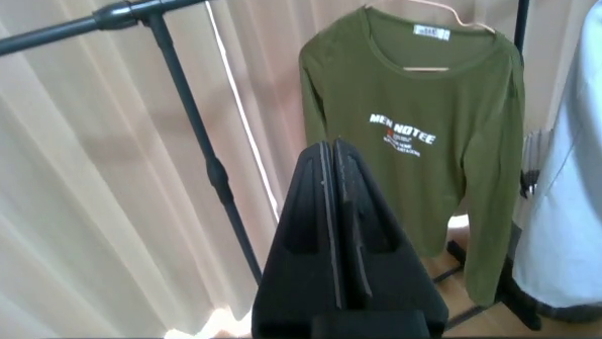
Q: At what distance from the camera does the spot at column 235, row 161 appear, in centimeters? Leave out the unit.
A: 93.9
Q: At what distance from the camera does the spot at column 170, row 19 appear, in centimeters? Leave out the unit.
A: 70.4
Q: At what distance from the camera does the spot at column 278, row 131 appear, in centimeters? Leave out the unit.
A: 93.6
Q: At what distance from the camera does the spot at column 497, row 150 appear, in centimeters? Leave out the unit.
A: 59.4
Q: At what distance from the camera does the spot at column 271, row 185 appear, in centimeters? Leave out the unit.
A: 102.1
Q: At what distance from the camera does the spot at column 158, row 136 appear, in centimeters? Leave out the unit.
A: 83.0
